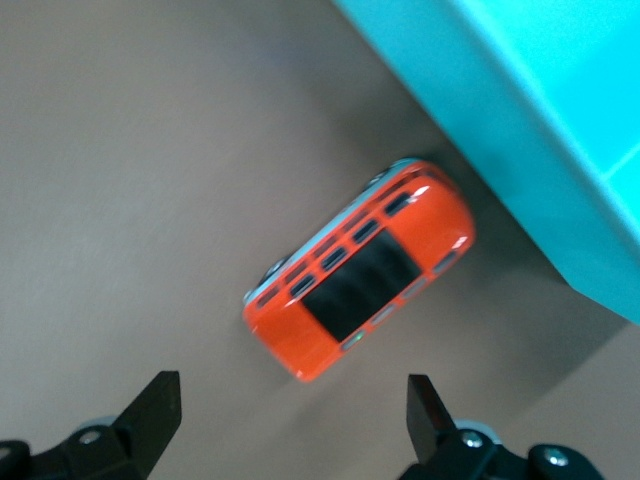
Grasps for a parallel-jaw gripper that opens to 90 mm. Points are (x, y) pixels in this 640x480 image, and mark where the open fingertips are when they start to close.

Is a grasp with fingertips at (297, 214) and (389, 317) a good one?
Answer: Yes

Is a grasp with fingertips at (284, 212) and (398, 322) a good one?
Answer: Yes

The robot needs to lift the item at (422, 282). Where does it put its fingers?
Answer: [[297, 194], [410, 317]]

